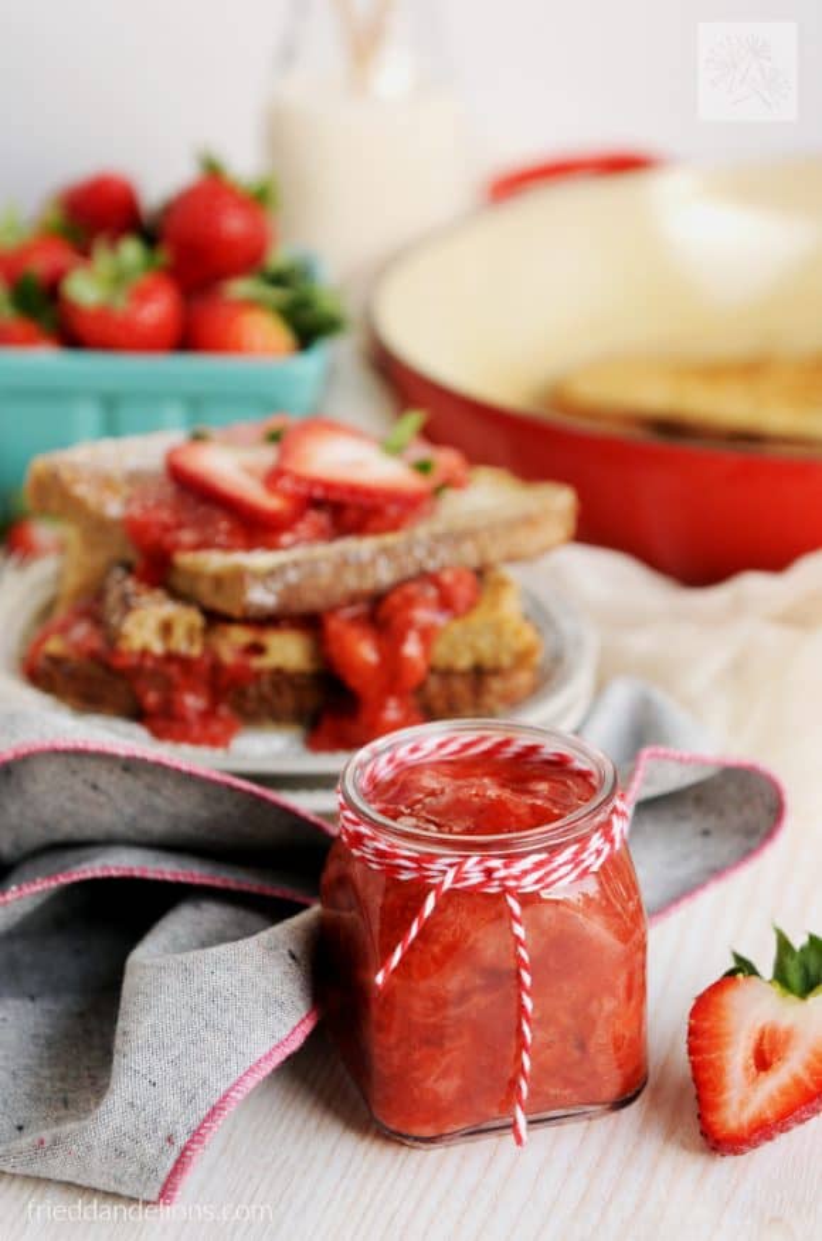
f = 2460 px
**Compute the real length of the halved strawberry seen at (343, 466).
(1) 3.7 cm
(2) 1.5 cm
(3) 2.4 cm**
1

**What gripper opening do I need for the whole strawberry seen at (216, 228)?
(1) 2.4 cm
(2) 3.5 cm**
2

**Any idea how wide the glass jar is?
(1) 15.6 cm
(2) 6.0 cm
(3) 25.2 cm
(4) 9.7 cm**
2

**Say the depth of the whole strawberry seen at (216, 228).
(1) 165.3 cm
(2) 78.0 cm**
2

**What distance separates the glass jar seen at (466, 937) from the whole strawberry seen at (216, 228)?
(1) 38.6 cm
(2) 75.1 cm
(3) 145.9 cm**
1

